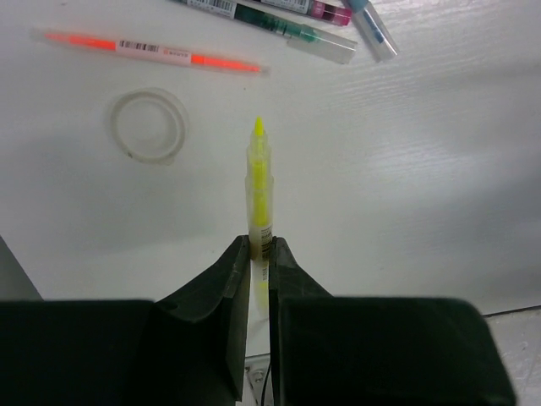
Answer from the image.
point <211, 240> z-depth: 11 in
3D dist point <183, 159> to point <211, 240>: 3 in
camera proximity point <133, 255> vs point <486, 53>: point <486, 53>
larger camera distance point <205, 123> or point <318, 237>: point <318, 237>
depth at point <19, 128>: 9 in
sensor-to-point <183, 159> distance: 10 in
